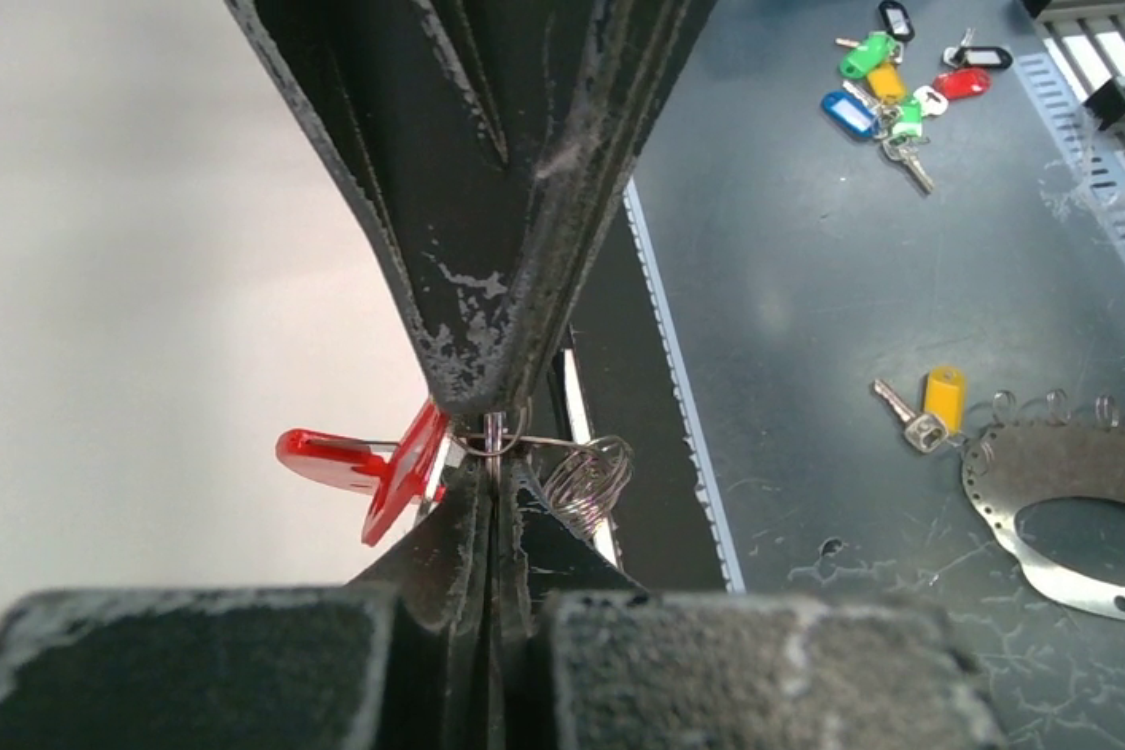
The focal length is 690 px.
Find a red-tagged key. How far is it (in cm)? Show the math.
Location: (965, 83)
Edges: (936, 89), (990, 78)
Apparent span = √((990 − 936)² + (89 − 78)²) = 55 px
True span ≈ 4.5 cm
Depth = focal length × true span ÷ apparent span = 690 × 4.5 ÷ 55 = 56.5 cm
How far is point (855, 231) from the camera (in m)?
0.480
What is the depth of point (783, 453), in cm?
41.7
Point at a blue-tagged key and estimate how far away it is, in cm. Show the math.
Location: (844, 107)
Edges: (826, 94), (875, 134)
Apparent span = √((875 − 826)² + (134 − 94)²) = 63 px
True span ≈ 4.8 cm
Depth = focal length × true span ÷ apparent span = 690 × 4.8 ÷ 63 = 52.6 cm
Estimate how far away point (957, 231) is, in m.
0.482
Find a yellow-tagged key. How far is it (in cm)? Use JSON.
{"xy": [947, 386], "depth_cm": 43.5}
